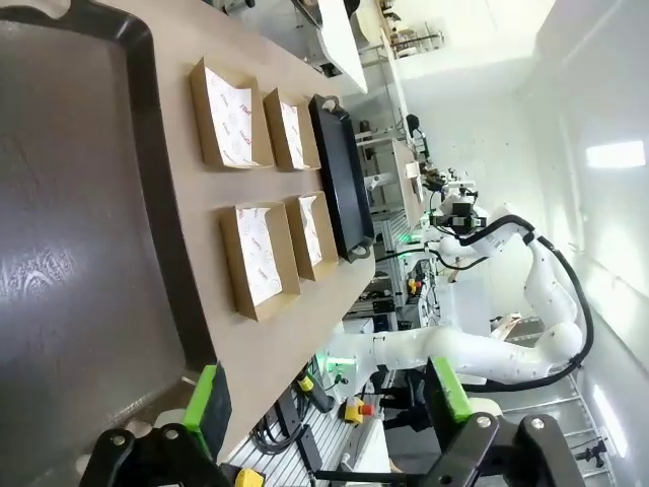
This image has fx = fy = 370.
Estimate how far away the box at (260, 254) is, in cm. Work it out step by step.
Real size ≈ 15.2 cm
Edge pixels: (250, 203), (272, 315)
Apparent size = sqrt((272 - 250)^2 + (315 - 203)^2) = 114 px
Depth = focal length * real size / apparent size = 370 * 15.2 / 114 = 49.3 cm
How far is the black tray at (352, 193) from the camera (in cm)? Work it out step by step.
Real size ≈ 41.1 cm
Edge pixels: (326, 98), (358, 257)
Apparent size = sqrt((358 - 326)^2 + (257 - 98)^2) = 162 px
Depth = focal length * real size / apparent size = 370 * 41.1 / 162 = 93.9 cm
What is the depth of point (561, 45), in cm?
272.4
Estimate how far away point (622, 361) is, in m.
2.53
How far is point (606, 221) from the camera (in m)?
2.71
